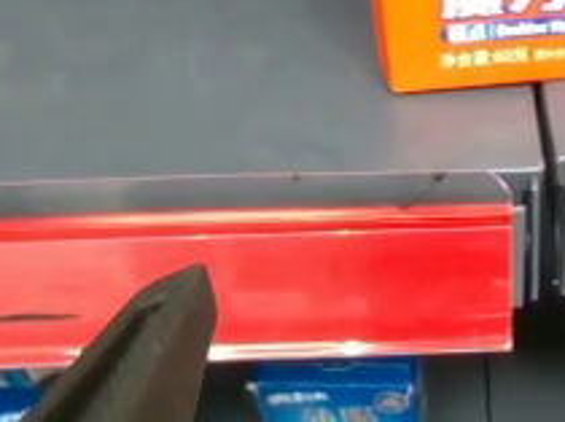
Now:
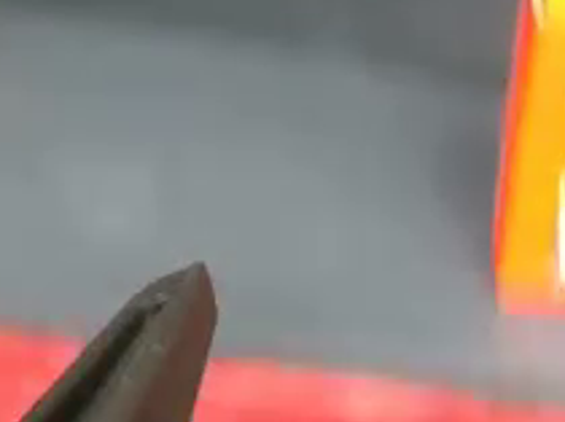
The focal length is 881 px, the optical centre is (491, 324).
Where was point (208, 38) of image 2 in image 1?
out of view
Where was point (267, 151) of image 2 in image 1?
[124, 8]
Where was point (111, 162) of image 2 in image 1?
out of view
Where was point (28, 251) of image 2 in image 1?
out of view
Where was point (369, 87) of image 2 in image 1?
out of view
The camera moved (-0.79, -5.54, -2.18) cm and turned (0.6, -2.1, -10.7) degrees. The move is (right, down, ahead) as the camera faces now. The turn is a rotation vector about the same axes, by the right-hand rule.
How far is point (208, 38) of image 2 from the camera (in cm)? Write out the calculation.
Match in image 1: out of view, so can't triangulate
Estimated depth ≈ 33.4 cm
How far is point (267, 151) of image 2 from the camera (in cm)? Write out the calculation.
Match in image 1: (124, 8)
Lens distortion: small
Corrected for the turn = (124, 8) rotated by (-0.6, 2.1, 10.7) degrees = (225, -36)
Parallax in y = -36 − 151 = -187 px
Pixels from centre = -36 − 324 = -360 px
Depth = (focal length × move down − pixels from centre × move ahead) ÷ parallax = (881 × (-5.54) − (-360) × (-2.18)) ÷ (-187) = (-4880.74 − 784.8) ÷ (-187) = -5665.54 ÷ (-187) = 30.3 cm
